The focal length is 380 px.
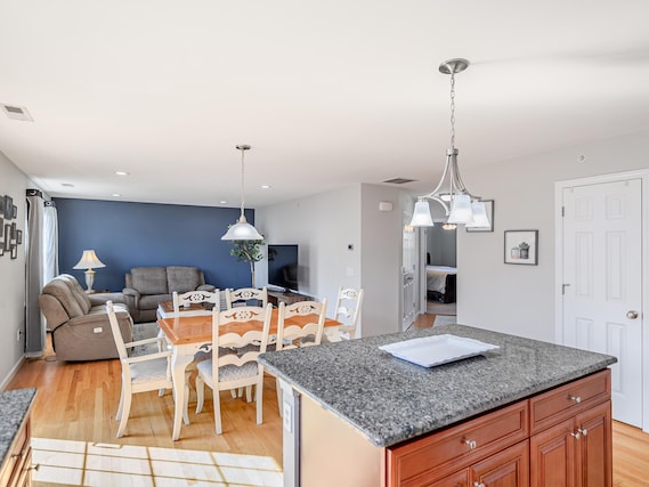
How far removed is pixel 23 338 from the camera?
4905mm

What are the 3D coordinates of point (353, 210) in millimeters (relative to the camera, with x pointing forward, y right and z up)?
(5547, 420, 481)

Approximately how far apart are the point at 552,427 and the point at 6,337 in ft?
16.2

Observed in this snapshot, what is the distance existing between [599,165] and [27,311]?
256 inches

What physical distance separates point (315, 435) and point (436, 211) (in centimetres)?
817

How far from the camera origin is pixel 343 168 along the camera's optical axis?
14.5 ft

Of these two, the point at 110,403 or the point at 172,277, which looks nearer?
the point at 110,403

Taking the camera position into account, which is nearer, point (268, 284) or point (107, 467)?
point (107, 467)

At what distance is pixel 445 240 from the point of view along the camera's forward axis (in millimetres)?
11871

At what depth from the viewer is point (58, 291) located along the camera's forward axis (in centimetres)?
487

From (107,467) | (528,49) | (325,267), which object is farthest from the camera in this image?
(325,267)

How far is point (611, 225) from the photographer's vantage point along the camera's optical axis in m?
3.10

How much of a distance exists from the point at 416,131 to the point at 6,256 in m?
4.17

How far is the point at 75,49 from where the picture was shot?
1.81m

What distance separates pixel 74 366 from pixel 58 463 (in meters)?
2.42

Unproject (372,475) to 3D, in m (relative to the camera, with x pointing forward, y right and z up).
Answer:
(1.27, 0.16, -0.77)

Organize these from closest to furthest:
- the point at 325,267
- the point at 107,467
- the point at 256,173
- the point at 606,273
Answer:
the point at 107,467
the point at 606,273
the point at 256,173
the point at 325,267

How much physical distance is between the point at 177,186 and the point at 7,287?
8.12 ft

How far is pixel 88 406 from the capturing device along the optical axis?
11.6ft

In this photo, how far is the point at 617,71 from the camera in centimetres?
194

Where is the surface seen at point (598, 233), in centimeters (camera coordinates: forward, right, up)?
(319, 235, 9)

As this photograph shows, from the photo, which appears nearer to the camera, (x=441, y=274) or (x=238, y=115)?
(x=238, y=115)

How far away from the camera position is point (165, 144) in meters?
3.45
